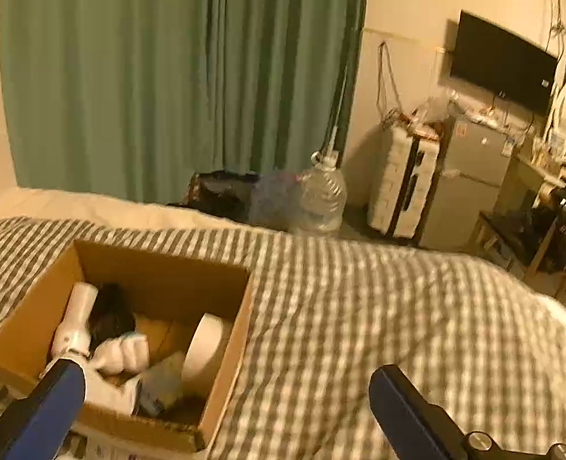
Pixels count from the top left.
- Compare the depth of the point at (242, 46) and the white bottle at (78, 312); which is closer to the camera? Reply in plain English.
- The white bottle at (78, 312) is closer.
